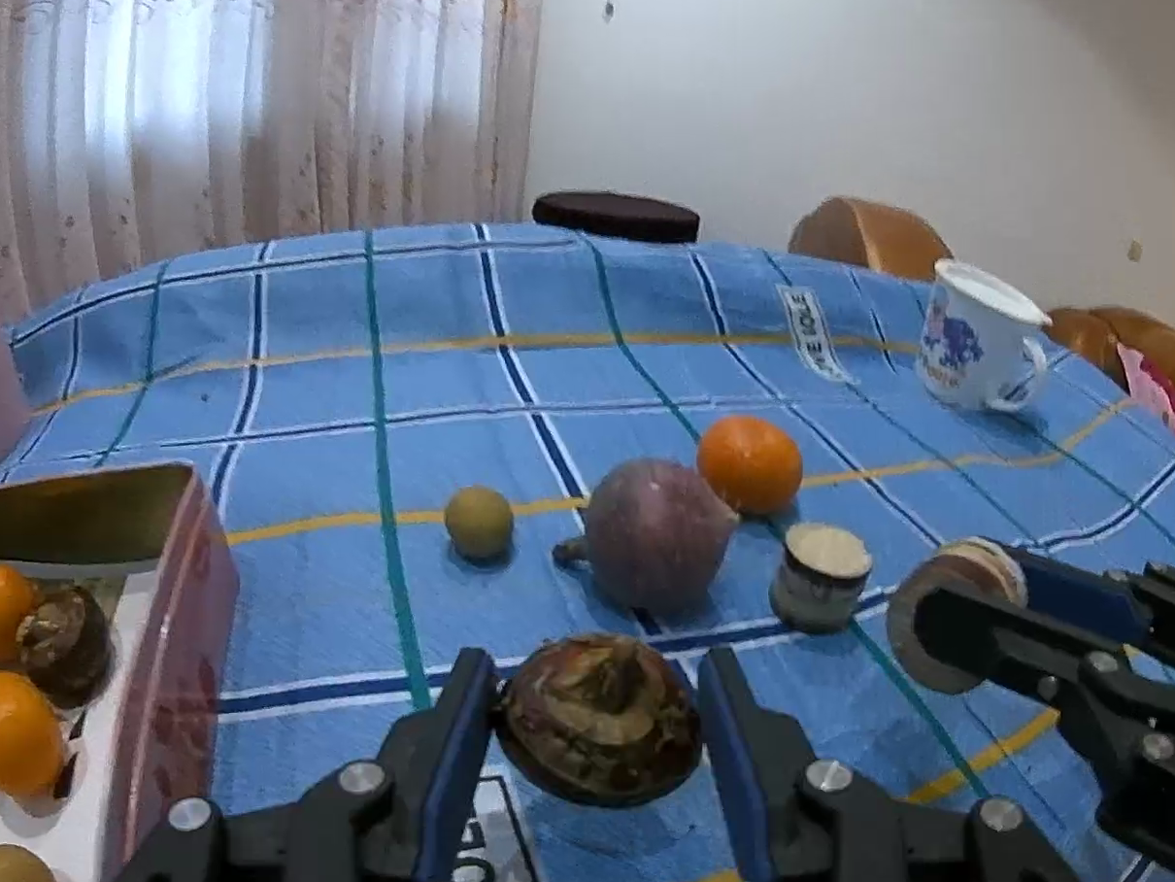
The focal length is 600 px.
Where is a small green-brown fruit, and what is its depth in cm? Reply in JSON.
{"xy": [478, 521], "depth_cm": 20.7}
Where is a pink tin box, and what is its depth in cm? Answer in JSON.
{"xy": [182, 627], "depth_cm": 13.3}
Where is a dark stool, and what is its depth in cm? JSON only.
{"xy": [614, 217], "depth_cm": 183.8}
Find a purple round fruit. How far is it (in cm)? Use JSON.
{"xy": [657, 535], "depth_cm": 17.8}
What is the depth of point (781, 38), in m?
1.724
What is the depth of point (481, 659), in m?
0.112
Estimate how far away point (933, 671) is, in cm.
12.5
